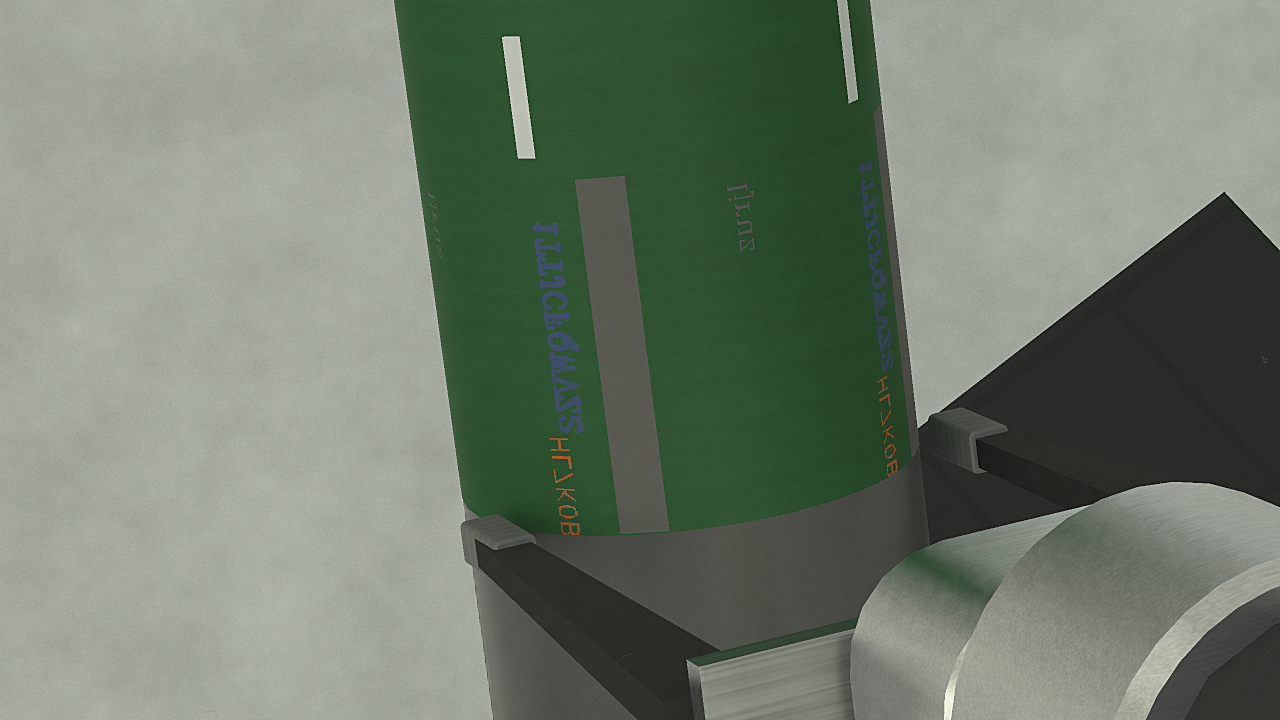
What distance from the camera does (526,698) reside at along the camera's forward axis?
2.756 ft

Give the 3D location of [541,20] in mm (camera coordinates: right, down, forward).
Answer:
(-17, -60, 794)

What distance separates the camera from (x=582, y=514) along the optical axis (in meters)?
0.818

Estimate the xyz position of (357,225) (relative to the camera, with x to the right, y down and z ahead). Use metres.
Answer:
(-0.115, -0.055, 1.825)

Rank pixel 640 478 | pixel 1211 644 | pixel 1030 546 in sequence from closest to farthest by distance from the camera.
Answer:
pixel 1211 644 < pixel 1030 546 < pixel 640 478

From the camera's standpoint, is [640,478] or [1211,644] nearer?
[1211,644]

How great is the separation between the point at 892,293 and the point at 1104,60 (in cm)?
103.5

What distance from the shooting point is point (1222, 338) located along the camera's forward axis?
1.023 metres

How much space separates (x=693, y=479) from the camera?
81.1 centimetres

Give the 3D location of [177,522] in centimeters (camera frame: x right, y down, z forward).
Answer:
(-18.4, 6.5, 177.6)

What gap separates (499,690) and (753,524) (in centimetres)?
6.8

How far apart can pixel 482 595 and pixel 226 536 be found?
93.5cm

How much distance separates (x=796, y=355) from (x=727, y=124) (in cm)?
4.5

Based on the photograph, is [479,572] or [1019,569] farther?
[479,572]

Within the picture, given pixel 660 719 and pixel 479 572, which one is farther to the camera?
pixel 479 572

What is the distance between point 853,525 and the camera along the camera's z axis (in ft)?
2.707

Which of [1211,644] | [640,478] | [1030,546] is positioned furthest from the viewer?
[640,478]

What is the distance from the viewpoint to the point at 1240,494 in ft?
2.229

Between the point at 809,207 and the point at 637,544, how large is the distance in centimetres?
6.9

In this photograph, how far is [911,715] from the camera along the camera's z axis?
69.1 cm

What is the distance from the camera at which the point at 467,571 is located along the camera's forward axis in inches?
69.59

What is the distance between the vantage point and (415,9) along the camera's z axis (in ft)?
2.671

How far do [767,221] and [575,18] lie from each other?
0.051 meters
